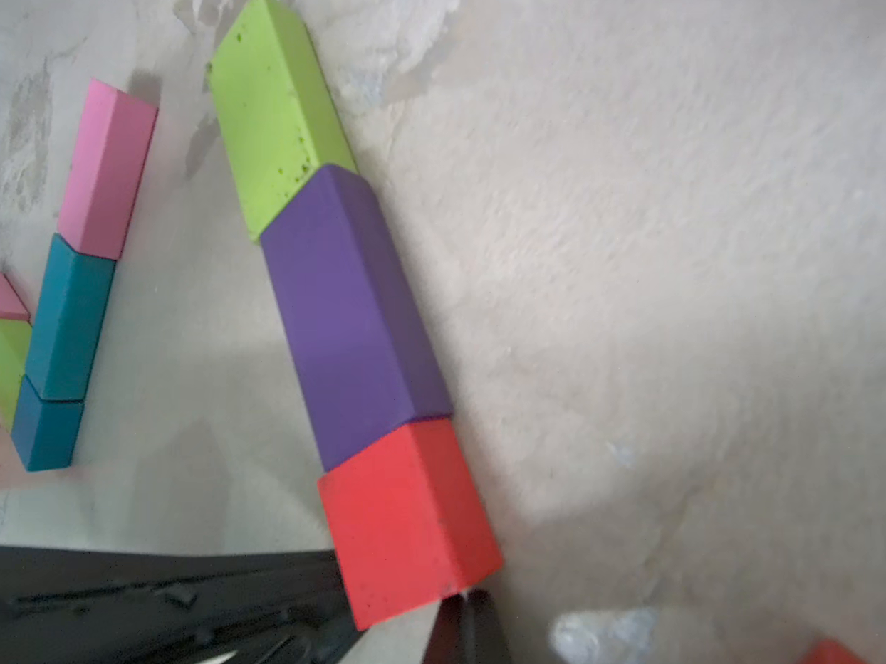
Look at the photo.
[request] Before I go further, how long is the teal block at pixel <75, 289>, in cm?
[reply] 6.0 cm
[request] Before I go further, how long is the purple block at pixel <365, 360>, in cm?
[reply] 5.9 cm
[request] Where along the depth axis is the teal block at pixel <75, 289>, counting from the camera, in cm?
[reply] 19.4 cm
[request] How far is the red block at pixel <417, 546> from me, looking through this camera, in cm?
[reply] 9.1 cm
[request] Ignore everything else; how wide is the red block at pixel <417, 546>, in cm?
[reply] 3.2 cm
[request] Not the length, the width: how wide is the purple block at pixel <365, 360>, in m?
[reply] 0.031 m
